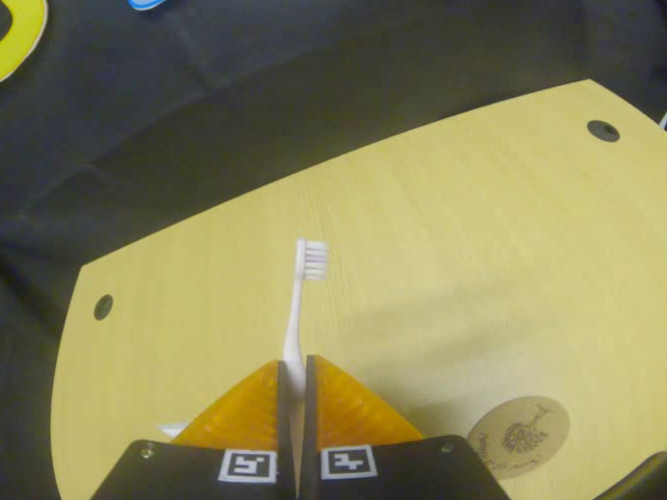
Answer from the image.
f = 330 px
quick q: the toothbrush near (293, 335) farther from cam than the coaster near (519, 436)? nope
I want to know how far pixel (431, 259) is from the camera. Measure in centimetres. 33.0 centimeters
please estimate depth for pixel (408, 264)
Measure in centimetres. 33.6 centimeters
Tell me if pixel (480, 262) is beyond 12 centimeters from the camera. yep
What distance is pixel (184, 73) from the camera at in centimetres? 32.4 centimeters
